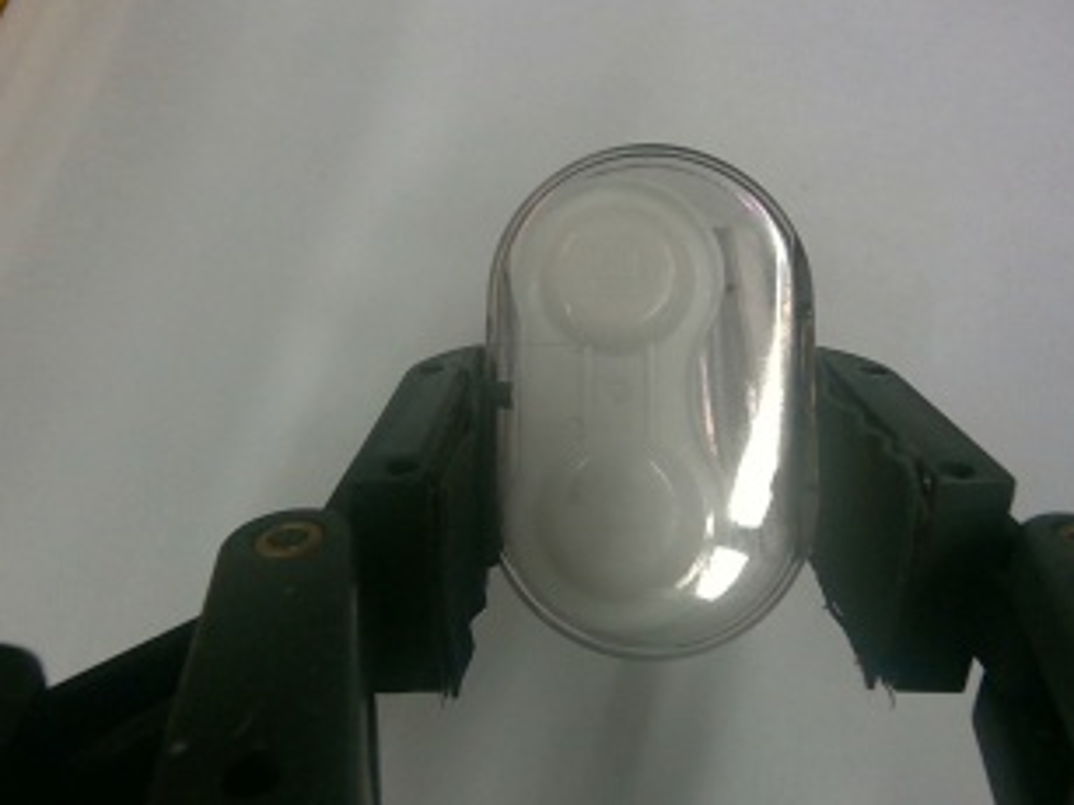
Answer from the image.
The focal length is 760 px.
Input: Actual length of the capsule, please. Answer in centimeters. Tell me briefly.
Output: That's around 5.5 centimeters.
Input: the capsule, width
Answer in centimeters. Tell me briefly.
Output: It's about 3.5 centimeters across.
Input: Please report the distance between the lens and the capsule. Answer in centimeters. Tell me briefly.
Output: About 8.0 centimeters.
